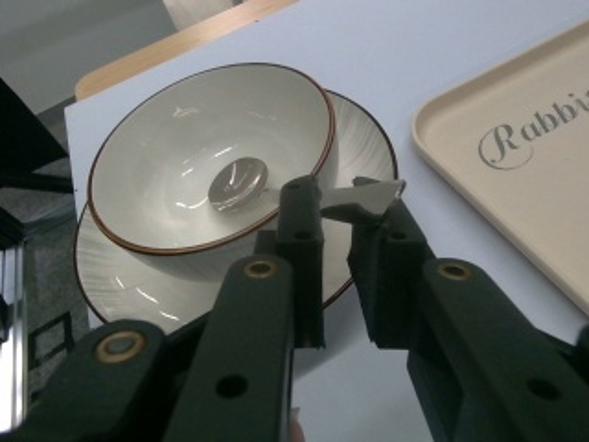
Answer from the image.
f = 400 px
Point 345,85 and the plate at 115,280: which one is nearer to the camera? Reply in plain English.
Should be the plate at 115,280.
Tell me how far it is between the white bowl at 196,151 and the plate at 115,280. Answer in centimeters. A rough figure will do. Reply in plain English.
Estimated: 8 cm.
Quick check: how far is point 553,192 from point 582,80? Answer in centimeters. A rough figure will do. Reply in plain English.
10 cm
